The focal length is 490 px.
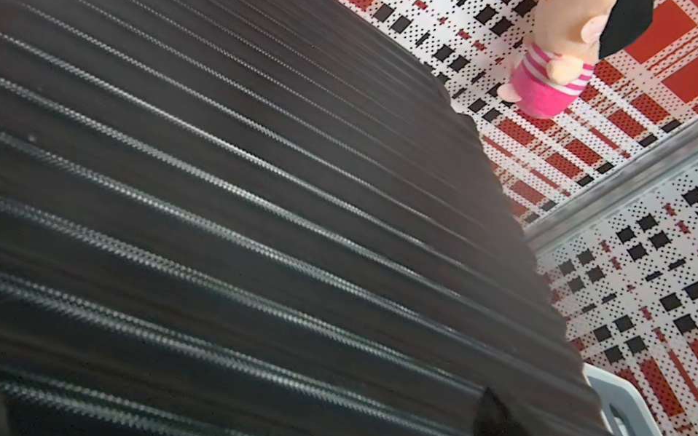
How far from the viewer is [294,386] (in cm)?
16.4

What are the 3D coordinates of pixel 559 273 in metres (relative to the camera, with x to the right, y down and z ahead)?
(0.339, 0.077, 0.963)

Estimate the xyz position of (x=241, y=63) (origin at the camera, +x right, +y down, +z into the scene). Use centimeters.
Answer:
(-5.4, -7.3, 23.5)

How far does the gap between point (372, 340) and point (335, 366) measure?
0.025 meters

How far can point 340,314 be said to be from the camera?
0.196 m

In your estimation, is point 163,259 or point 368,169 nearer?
point 163,259

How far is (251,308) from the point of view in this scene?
0.166 m

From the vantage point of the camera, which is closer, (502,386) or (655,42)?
(502,386)

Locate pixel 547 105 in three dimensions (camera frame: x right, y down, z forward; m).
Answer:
(0.215, -0.125, 0.611)

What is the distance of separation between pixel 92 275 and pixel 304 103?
0.505 feet

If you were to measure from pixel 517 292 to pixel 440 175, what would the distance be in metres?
0.072

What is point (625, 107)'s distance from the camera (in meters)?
0.797

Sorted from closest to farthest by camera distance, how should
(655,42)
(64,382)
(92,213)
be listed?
(64,382) < (92,213) < (655,42)

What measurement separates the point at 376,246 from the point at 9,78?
0.537 feet

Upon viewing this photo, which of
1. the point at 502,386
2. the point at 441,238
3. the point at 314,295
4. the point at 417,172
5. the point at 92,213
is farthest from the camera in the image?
the point at 417,172

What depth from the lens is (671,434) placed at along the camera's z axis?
2.653 ft

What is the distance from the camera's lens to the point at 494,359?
25.5cm

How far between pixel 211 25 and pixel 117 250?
0.460 ft

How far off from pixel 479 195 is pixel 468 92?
419mm

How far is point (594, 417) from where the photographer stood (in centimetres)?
29.2

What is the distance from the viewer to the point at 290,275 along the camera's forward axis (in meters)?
0.186

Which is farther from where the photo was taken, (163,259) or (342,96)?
(342,96)

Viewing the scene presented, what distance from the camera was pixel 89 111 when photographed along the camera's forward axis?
15.2cm
